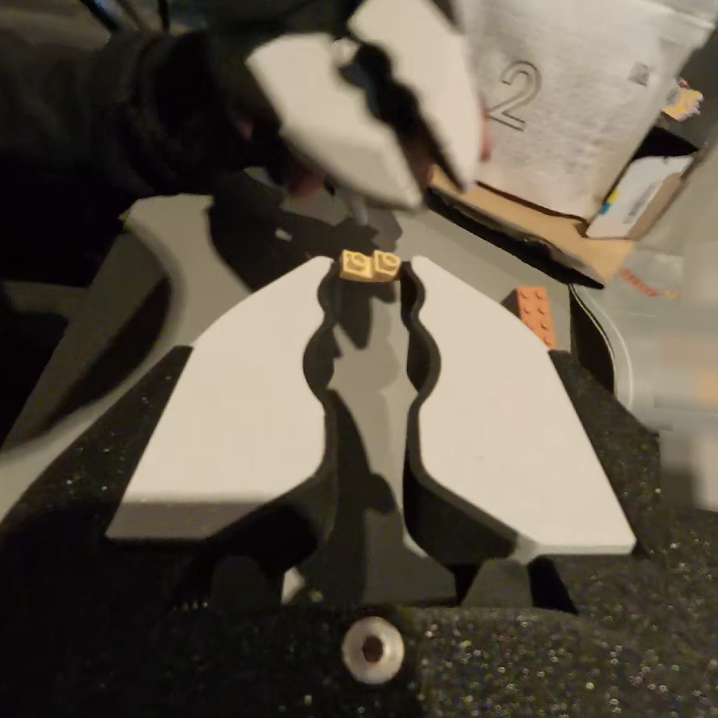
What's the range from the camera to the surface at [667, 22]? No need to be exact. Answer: The surface at [667, 22] sits about 0.26m away.
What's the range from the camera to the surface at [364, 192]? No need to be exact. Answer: The surface at [364, 192] sits about 0.15m away.
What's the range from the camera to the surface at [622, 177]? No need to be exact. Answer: The surface at [622, 177] sits about 0.31m away.
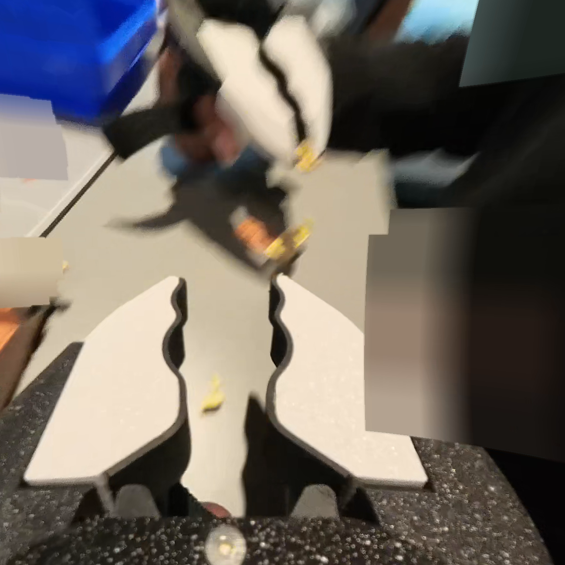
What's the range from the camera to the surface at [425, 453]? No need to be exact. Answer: The surface at [425, 453] sits about 0.07m away.
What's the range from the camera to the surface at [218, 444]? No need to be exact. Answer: The surface at [218, 444] sits about 0.16m away.
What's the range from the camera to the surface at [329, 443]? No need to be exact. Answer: The surface at [329, 443] sits about 0.07m away.
